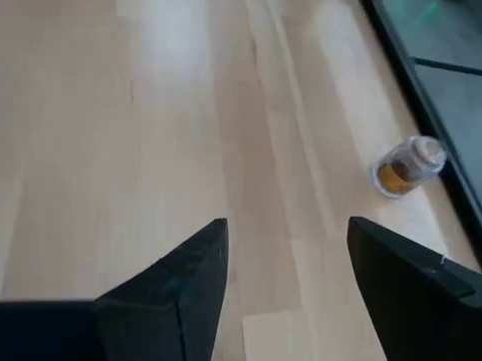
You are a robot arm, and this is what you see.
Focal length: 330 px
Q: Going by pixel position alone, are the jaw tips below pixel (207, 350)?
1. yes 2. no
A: 2
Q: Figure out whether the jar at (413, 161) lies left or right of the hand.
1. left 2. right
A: 2
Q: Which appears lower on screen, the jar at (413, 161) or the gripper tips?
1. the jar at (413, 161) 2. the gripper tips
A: 2
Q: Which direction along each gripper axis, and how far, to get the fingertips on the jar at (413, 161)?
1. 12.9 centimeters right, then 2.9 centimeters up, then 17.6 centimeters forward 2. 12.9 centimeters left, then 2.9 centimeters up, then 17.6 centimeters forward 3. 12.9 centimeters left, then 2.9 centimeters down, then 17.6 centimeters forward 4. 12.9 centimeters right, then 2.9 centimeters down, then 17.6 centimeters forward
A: 4
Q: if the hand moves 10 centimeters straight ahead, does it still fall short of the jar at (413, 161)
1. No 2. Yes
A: 2
